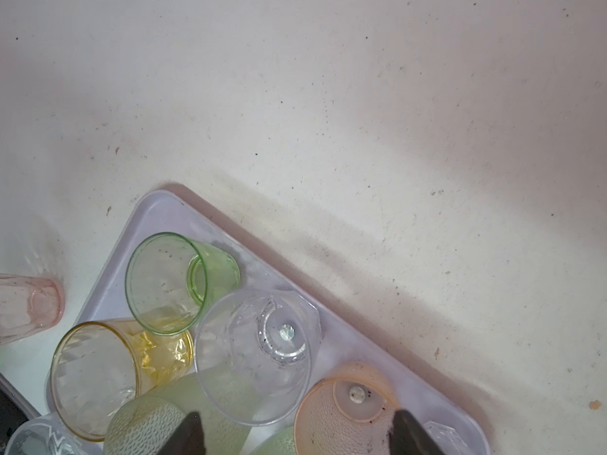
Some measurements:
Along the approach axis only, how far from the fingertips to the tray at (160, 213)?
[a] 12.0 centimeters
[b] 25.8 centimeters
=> b
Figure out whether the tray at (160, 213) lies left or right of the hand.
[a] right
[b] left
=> b
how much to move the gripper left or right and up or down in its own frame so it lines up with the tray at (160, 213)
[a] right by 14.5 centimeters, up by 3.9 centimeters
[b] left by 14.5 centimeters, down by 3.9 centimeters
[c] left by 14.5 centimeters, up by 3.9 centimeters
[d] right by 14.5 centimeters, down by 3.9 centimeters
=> b
